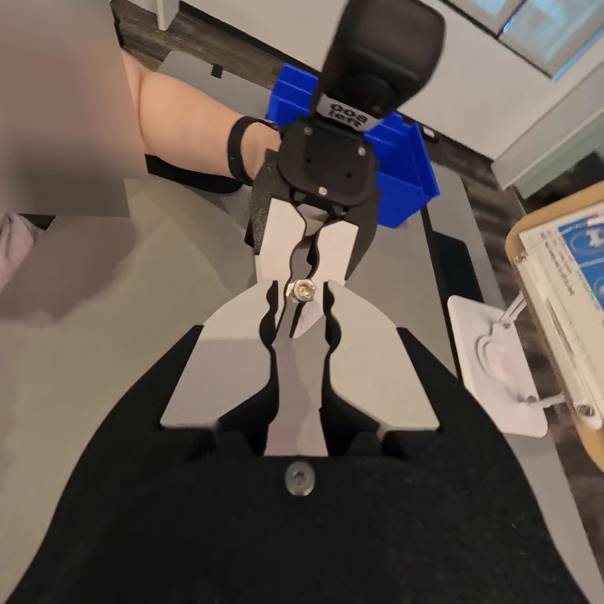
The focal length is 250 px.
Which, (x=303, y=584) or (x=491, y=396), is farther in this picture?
(x=491, y=396)

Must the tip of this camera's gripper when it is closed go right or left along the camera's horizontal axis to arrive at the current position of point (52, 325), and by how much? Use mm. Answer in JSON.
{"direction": "left", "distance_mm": 247}

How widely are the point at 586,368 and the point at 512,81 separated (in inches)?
128.77

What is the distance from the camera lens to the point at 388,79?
0.11 metres

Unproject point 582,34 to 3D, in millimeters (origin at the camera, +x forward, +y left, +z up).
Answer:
(2038, -2256, 2155)

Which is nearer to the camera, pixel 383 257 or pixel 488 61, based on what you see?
pixel 383 257

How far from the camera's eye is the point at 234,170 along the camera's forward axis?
289 millimetres

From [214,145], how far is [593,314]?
0.47 metres

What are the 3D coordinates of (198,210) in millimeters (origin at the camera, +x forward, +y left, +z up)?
(368, 151, 132)

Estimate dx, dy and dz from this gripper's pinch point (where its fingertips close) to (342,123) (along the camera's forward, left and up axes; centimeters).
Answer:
(3.0, -2.8, 11.2)

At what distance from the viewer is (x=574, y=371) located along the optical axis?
27.1 cm

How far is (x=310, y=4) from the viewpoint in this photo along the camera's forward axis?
191.1 centimetres

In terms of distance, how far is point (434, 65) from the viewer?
0.348 feet

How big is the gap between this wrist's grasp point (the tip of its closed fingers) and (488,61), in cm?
329.6

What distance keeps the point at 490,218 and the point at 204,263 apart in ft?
9.34

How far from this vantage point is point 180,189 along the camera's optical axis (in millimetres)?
374

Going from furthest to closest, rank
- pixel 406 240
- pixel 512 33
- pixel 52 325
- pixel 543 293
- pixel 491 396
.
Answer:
pixel 512 33 → pixel 406 240 → pixel 491 396 → pixel 543 293 → pixel 52 325

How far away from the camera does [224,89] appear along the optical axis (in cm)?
51.5

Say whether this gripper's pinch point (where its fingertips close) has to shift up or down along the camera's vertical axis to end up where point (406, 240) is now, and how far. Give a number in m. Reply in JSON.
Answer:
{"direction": "up", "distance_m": 0.114}

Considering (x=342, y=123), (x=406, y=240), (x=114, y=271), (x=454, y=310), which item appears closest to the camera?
(x=342, y=123)

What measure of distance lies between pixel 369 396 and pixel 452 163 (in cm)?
326.6

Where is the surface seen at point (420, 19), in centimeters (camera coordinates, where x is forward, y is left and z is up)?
(9.9, -4.6, 11.0)

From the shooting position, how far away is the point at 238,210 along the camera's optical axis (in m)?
0.40

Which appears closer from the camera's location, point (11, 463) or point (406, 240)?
point (11, 463)

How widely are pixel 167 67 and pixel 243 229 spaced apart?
1.286 ft

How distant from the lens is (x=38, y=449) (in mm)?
211

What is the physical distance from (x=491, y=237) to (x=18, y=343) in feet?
9.15
